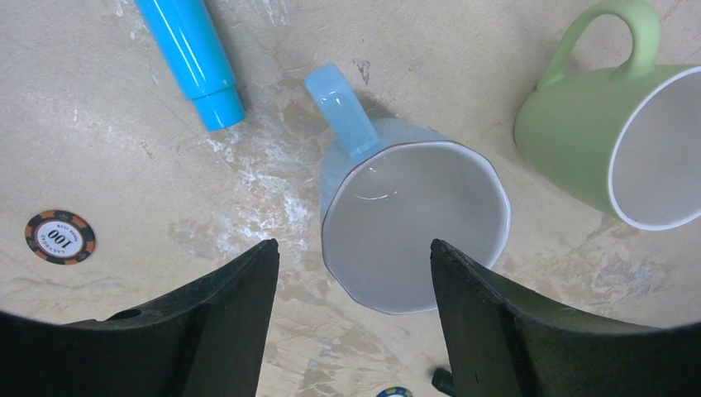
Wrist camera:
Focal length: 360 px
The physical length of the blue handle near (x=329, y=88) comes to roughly 0.04 m.
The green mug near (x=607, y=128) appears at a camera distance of 0.17 m.
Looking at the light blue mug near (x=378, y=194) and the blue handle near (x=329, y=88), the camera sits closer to the blue handle.
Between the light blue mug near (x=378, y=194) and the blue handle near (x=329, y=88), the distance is 0.12 m.
